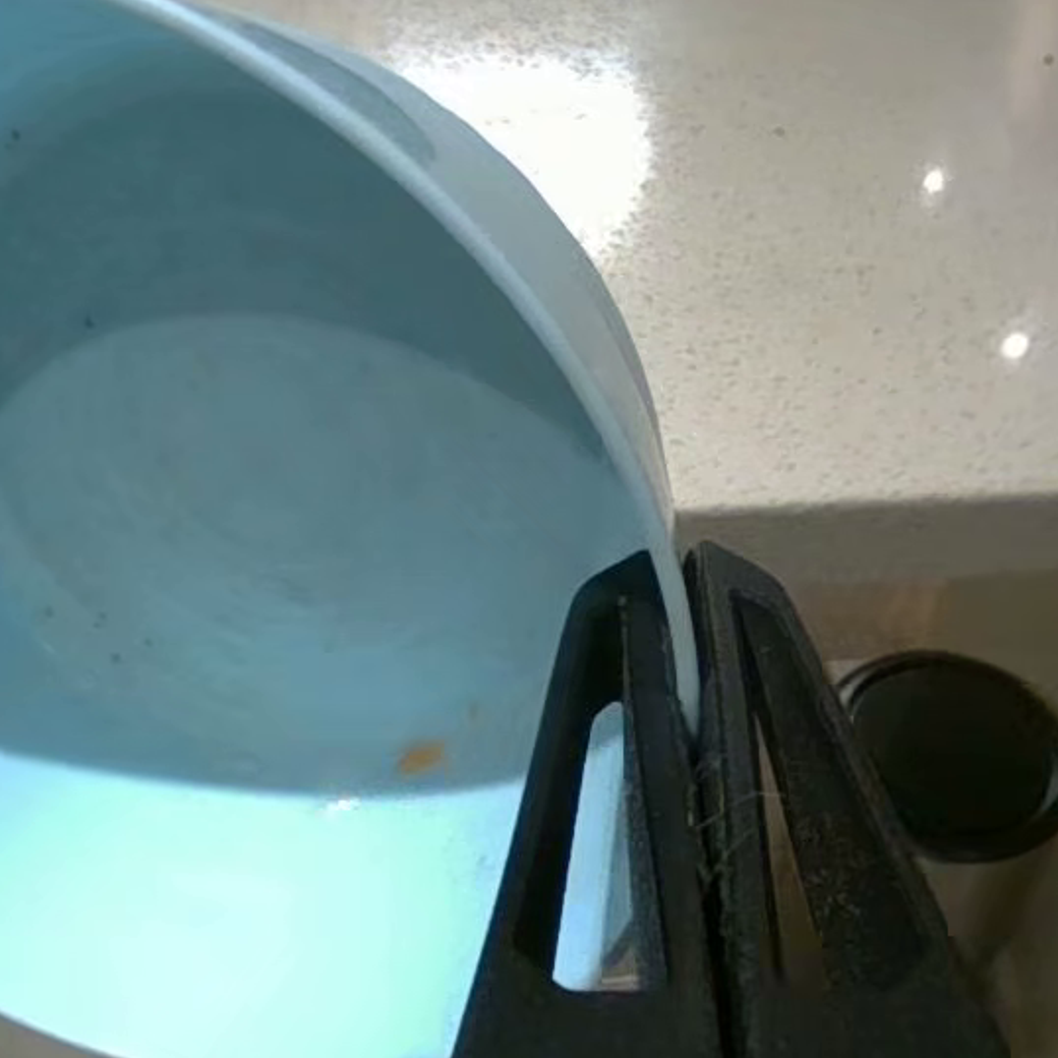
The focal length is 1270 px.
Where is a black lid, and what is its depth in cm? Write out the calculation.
Pixel: (960, 754)
Opposite edges: (922, 650), (1022, 855)
Size in pixels = √((1022 - 922)² + (855 - 650)²) = 228 px
True size ≈ 18.7 cm
Depth = focal length · true size / size in pixels = 1270 · 18.7 / 228 = 104.2 cm
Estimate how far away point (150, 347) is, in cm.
16.5
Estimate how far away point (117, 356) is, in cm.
16.6
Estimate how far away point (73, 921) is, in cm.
16.6
